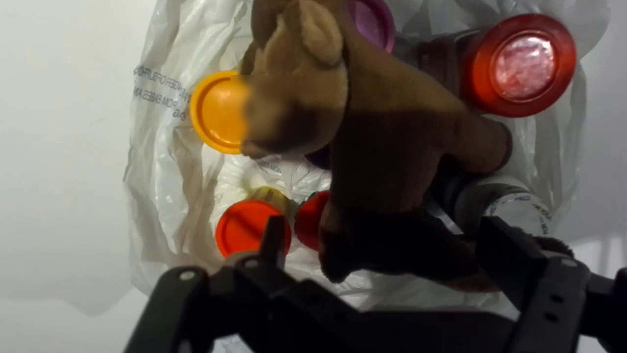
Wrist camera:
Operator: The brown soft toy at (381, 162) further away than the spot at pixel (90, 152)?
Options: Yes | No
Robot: No
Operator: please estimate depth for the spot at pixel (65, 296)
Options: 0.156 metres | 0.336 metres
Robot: 0.336 metres
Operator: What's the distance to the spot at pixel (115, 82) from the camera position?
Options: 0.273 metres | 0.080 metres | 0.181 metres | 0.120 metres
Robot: 0.273 metres
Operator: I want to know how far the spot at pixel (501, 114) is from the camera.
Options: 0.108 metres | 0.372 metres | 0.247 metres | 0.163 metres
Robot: 0.163 metres
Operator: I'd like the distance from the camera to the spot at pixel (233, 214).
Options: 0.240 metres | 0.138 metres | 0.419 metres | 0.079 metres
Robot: 0.240 metres
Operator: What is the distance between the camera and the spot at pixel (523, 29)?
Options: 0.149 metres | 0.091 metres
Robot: 0.149 metres
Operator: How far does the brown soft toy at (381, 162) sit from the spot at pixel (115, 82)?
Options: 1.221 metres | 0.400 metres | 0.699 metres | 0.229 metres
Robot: 0.229 metres
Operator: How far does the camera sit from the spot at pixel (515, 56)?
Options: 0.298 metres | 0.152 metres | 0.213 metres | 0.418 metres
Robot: 0.152 metres
